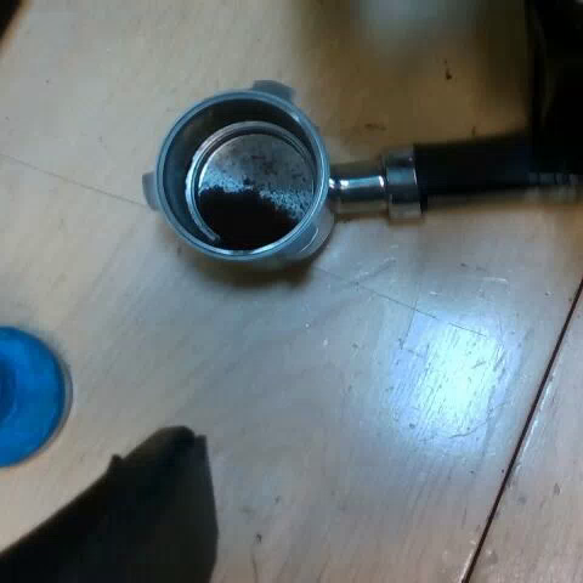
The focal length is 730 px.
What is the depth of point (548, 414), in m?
0.273
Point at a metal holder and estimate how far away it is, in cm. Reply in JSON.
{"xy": [243, 182], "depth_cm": 27.4}
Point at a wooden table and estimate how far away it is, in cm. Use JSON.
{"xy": [462, 364], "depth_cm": 27.7}
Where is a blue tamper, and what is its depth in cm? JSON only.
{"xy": [24, 395], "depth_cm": 25.4}
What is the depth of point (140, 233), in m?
0.285
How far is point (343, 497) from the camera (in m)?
0.266
